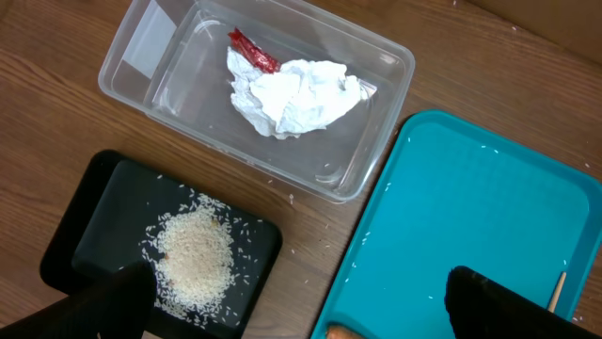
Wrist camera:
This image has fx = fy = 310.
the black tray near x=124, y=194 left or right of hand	left
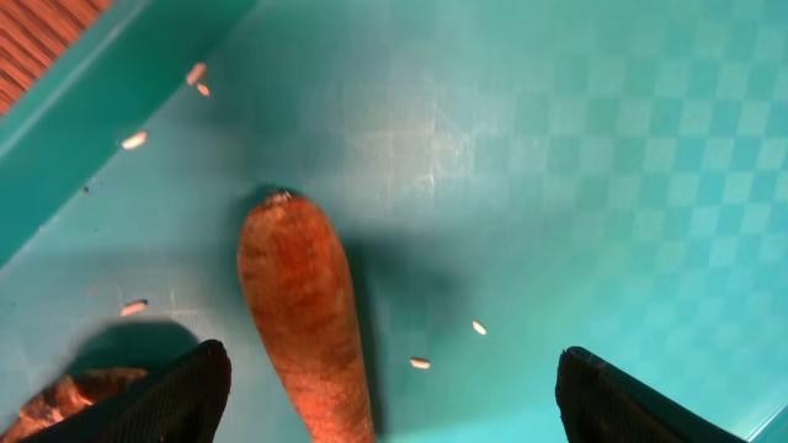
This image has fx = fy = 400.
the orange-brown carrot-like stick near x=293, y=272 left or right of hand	left
